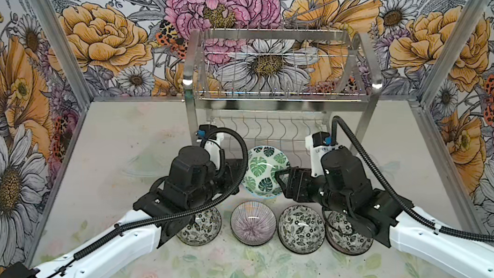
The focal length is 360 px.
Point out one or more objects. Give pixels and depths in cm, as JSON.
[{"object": "purple striped bowl", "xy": [253, 223], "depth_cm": 91.3}]
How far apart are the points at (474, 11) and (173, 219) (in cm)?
98.8
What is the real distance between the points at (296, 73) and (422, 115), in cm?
46.8
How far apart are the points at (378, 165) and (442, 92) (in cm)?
37.6
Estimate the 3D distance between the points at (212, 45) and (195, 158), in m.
0.583
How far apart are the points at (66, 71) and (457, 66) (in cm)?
122.6
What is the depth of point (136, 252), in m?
0.543
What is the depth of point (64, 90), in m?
1.119
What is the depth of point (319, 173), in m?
0.730
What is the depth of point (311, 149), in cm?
73.7
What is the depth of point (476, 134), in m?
1.019
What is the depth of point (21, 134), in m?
0.899
